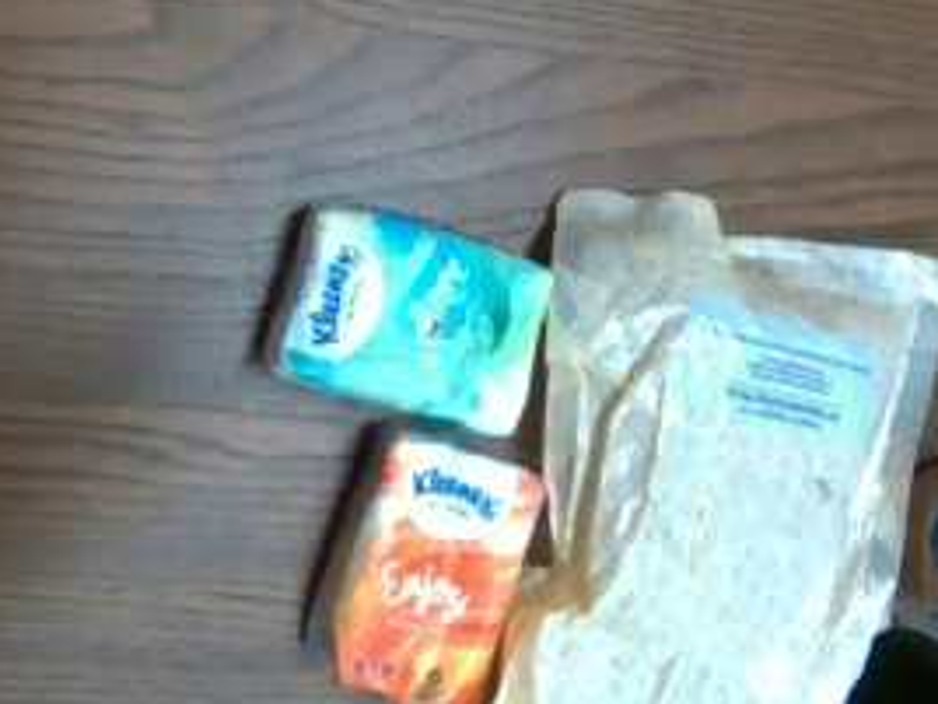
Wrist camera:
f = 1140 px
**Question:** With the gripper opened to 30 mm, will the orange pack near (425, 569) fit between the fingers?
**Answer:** Nope

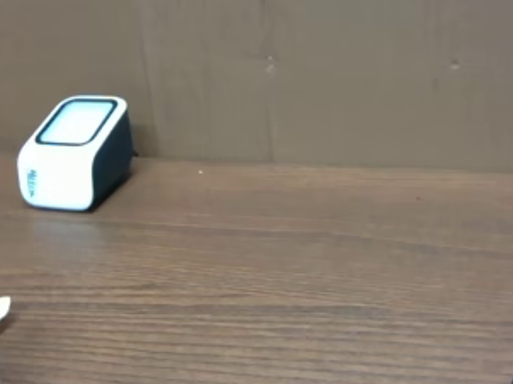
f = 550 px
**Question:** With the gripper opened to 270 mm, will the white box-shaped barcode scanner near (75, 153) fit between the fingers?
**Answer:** Yep

